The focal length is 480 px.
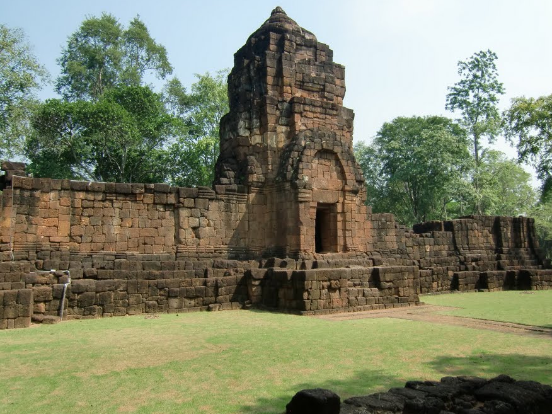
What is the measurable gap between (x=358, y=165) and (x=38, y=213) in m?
9.61

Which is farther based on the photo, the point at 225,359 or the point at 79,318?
the point at 79,318

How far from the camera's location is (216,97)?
3361 cm

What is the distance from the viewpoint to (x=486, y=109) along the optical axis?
34069 millimetres

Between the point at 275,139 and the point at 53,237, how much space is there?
7.00m

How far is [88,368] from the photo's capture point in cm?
582

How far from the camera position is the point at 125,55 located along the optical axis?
113 feet

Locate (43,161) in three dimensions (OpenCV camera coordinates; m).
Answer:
(-12.35, -2.41, 25.61)

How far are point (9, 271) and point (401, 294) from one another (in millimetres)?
9485

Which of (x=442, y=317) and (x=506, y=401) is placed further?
(x=442, y=317)

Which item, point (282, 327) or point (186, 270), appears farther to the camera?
point (186, 270)

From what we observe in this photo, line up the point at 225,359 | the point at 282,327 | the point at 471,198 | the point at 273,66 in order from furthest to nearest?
1. the point at 471,198
2. the point at 273,66
3. the point at 282,327
4. the point at 225,359

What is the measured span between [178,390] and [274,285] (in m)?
7.50

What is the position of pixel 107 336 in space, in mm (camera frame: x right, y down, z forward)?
(-2875, 2202, 8215)

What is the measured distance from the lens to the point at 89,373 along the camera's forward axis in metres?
5.61

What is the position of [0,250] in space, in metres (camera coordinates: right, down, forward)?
(-6.44, 1.02, 11.27)

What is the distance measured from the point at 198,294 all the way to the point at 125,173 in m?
17.3

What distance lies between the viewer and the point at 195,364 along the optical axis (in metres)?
6.04

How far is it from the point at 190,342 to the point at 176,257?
20.2 ft

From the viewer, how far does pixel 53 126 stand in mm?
24808

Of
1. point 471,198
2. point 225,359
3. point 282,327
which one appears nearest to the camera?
point 225,359

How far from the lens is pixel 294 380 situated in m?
5.35

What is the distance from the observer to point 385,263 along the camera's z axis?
1615 cm
